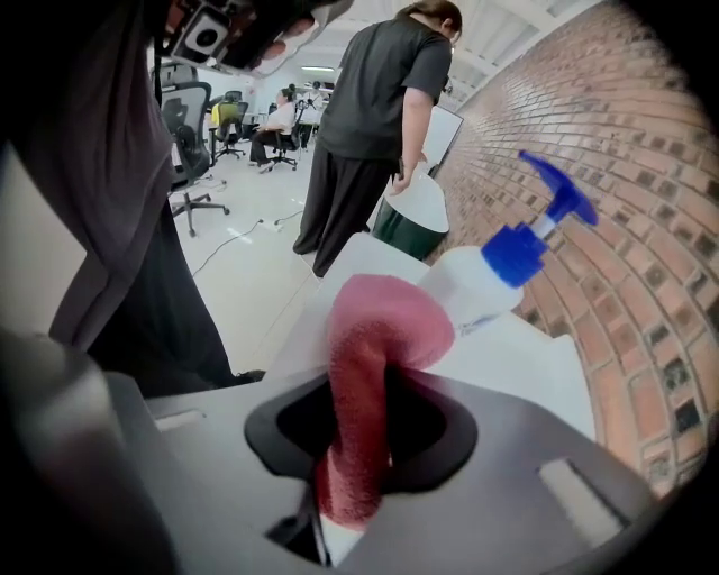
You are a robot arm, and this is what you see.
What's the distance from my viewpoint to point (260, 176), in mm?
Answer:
1845 millimeters, roughly.
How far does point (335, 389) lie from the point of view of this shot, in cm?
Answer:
Roughly 8.1 centimeters.
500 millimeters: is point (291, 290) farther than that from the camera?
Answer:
yes
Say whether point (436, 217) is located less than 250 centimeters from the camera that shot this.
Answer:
yes
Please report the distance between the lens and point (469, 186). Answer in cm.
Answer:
Roughly 113.4 centimeters.
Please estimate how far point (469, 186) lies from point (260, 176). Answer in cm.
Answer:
240.3 centimeters
